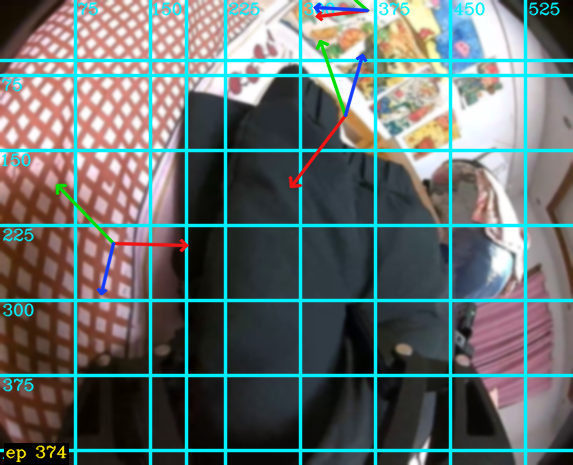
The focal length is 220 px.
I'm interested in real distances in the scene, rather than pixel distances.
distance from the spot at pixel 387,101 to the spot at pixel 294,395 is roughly 42 in
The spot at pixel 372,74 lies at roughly 24 in from the camera.
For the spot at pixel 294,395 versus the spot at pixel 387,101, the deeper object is the spot at pixel 387,101.
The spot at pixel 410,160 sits 43 in from the camera.
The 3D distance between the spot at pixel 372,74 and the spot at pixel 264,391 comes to 39 in.
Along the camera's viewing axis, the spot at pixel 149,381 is 2 in out.
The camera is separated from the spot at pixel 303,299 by 3 in.
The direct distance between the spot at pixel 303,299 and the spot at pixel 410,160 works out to 55 in.
